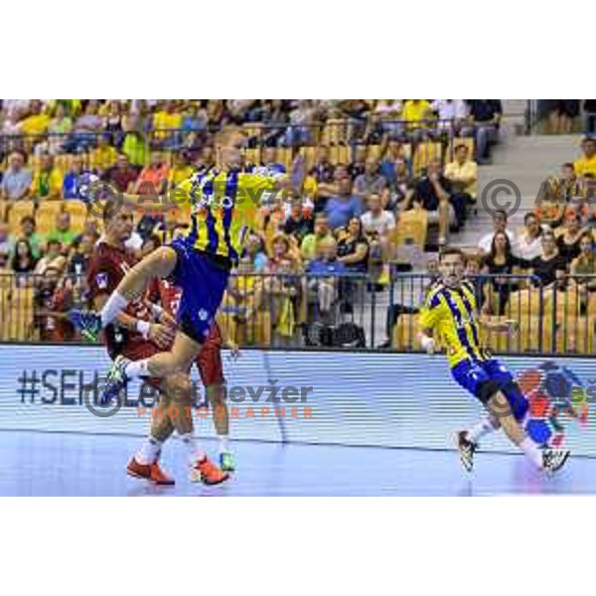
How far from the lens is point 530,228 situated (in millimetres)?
15367

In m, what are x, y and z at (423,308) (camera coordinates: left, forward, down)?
(-0.90, 12.79, 0.07)

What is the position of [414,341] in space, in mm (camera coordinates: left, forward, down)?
(-993, 15141, 368)

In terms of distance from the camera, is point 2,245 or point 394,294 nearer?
point 394,294

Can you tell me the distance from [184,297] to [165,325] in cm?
53

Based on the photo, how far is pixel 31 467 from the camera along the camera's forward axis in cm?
1311

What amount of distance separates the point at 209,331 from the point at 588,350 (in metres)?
4.12

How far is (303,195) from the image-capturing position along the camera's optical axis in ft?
55.4

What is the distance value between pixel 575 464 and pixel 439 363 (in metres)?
1.61

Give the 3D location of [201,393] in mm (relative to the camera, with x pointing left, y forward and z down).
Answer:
(844, 15500, 835)

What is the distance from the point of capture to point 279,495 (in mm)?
11461

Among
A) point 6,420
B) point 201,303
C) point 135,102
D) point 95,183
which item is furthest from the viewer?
point 135,102

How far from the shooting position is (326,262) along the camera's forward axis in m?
16.1

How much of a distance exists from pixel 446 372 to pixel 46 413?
3.78 metres

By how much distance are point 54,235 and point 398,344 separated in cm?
449

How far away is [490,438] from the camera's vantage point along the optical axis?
1456 centimetres

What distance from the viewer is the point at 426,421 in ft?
48.4

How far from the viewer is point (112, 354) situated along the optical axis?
12.3m

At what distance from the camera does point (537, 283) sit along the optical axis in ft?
48.7

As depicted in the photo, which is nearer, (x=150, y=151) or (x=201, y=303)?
(x=201, y=303)

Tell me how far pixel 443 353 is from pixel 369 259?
170cm

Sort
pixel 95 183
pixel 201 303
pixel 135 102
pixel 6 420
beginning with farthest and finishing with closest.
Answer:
pixel 135 102, pixel 6 420, pixel 95 183, pixel 201 303

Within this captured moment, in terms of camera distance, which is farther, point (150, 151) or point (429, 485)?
point (150, 151)
